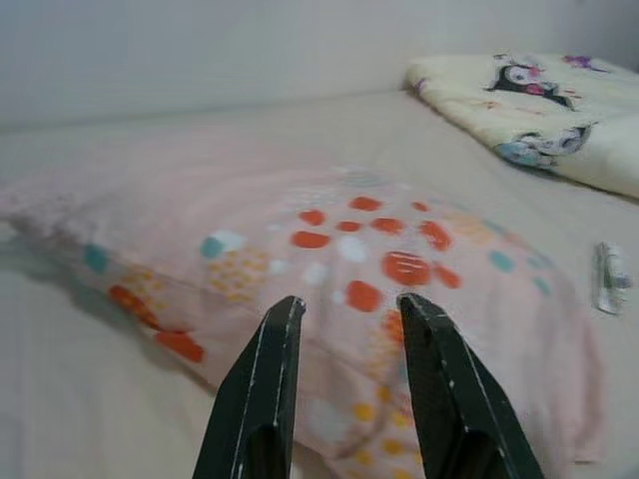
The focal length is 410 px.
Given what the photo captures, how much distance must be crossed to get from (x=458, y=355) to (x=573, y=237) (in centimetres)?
70.4

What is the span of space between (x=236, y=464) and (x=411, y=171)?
0.759 meters

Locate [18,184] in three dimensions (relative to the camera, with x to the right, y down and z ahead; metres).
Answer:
(-0.342, -0.061, 0.455)

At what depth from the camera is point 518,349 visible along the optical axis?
31.2cm

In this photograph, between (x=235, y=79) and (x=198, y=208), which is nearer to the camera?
(x=198, y=208)

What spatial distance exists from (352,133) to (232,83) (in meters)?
0.278

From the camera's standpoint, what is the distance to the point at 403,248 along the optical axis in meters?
0.351

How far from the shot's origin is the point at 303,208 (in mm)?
398

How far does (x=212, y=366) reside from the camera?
0.378 m

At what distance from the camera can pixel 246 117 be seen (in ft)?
2.862

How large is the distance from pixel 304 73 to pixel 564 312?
0.744 meters

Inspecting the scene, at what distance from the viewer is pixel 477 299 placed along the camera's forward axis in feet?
1.083

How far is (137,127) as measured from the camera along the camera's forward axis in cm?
82.4

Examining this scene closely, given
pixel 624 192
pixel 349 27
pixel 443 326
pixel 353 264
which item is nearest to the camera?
pixel 443 326

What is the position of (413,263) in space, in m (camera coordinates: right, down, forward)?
(0.077, 0.021, 0.340)

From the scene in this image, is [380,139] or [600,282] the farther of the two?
[380,139]

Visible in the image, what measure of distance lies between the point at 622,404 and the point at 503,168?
501 mm

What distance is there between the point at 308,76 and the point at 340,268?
0.705 meters

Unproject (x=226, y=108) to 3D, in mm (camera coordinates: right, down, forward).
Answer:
(-211, -286, 890)

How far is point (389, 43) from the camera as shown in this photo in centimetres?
95.4

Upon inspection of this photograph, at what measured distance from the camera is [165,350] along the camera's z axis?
0.440 metres

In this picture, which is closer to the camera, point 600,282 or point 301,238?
point 301,238

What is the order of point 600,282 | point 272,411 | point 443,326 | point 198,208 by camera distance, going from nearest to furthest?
point 272,411 < point 443,326 < point 198,208 < point 600,282
